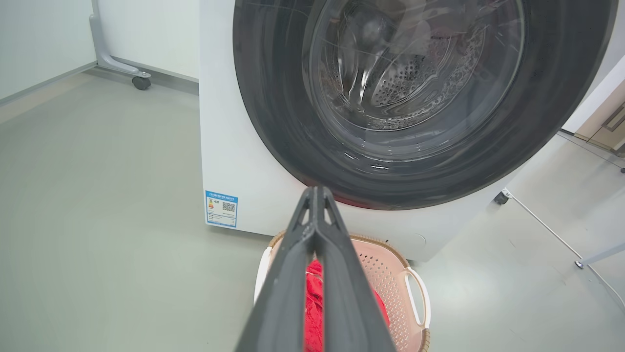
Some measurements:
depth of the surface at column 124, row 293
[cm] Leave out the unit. 41.6
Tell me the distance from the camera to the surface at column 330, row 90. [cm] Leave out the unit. 38.9
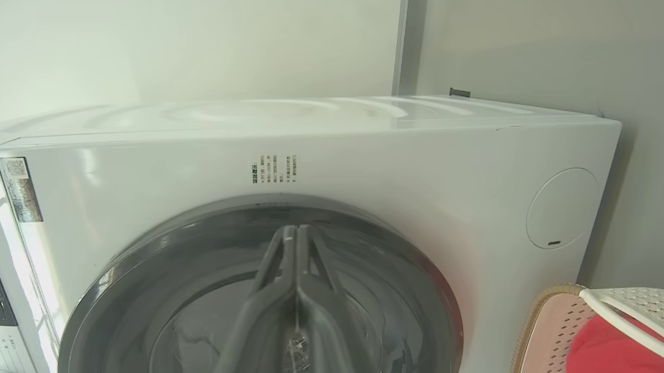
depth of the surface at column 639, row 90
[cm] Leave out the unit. 47.3
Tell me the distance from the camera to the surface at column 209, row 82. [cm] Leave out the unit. 91.5
